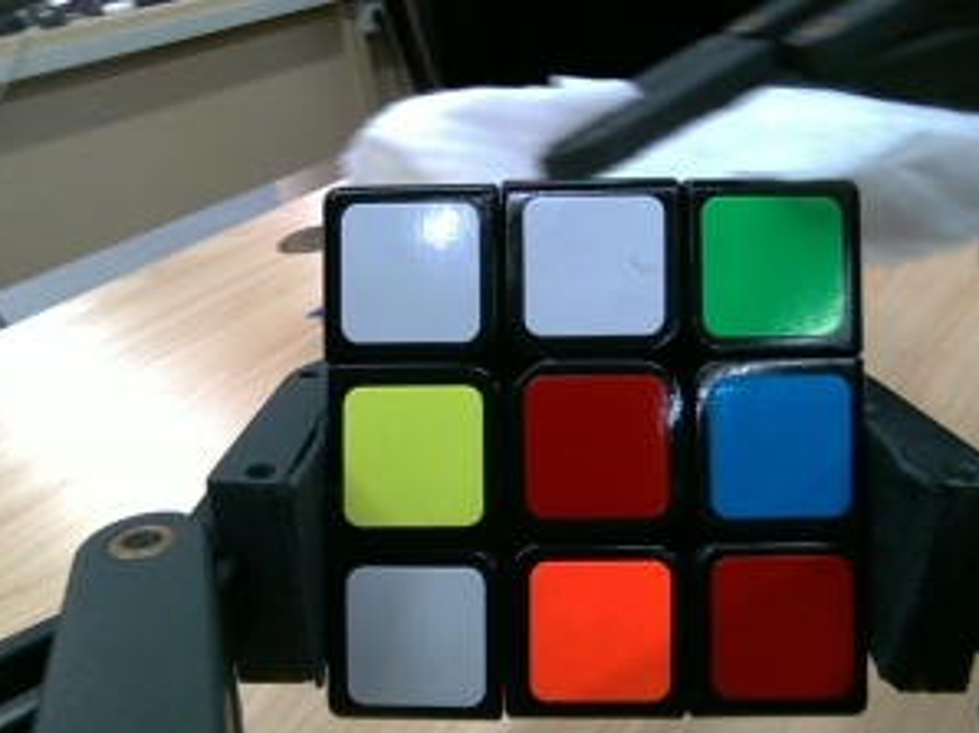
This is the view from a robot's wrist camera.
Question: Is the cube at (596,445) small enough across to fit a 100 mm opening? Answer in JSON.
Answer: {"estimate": true}

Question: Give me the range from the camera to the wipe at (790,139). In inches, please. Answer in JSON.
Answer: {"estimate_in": 4.5}

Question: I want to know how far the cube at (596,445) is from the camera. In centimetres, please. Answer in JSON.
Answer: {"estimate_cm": 8.2}

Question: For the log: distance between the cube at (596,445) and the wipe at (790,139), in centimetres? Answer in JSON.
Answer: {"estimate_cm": 6.6}

